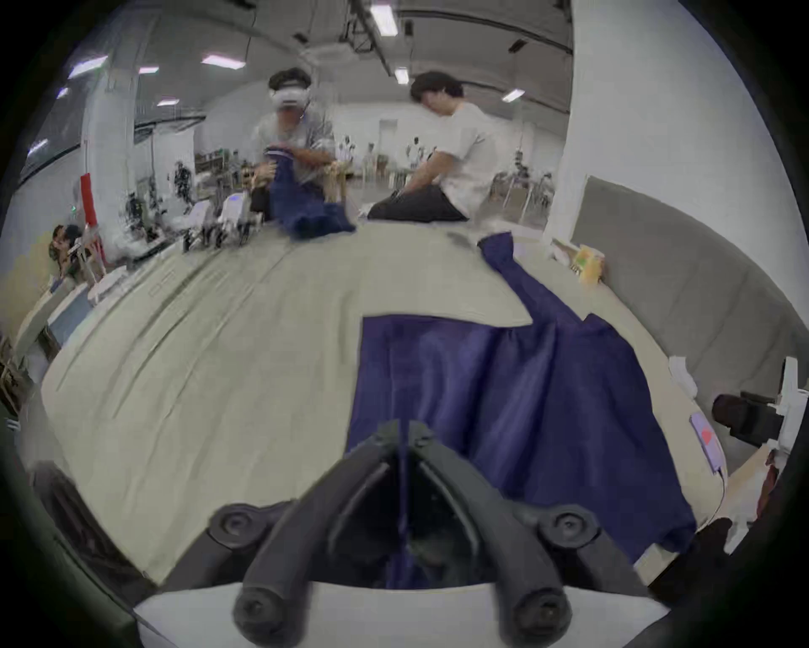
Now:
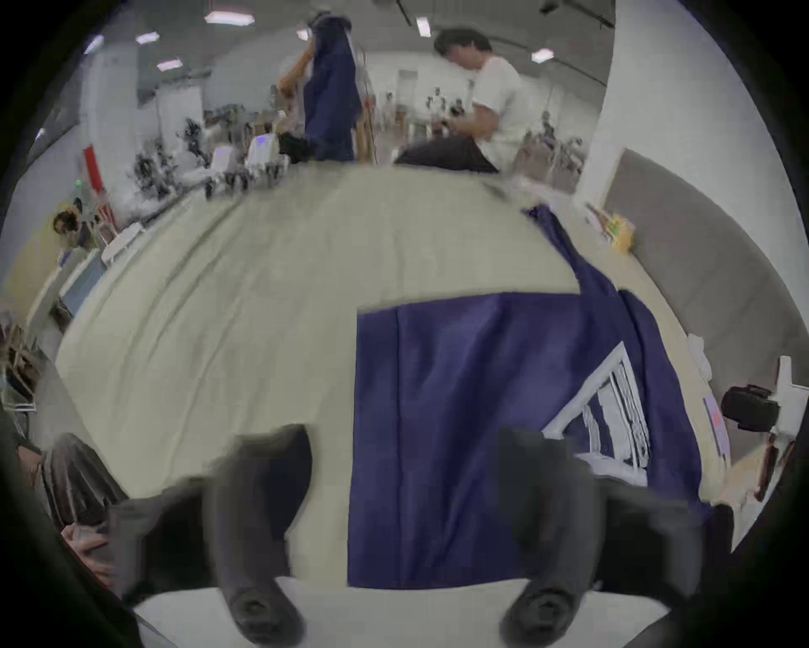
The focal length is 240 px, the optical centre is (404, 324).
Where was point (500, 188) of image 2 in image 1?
[465, 235]
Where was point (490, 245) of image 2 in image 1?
[443, 298]
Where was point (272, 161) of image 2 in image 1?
[244, 219]
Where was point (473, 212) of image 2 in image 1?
[431, 264]
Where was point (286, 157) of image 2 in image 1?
[259, 214]
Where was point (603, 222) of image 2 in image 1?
[571, 255]
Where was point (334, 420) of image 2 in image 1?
[270, 480]
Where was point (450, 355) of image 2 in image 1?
[382, 420]
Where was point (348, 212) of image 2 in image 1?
[307, 272]
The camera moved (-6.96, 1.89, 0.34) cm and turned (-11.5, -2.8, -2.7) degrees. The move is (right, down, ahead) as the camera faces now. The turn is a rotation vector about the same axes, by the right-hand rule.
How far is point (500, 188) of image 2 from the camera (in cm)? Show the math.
In image 1: (465, 235)
Lens distortion: too large to triangulate
Estimated depth ≈ 77.2 cm
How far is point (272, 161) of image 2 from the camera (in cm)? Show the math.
In image 1: (244, 219)
Lens distortion: too large to triangulate
Estimated depth ≈ 62.4 cm
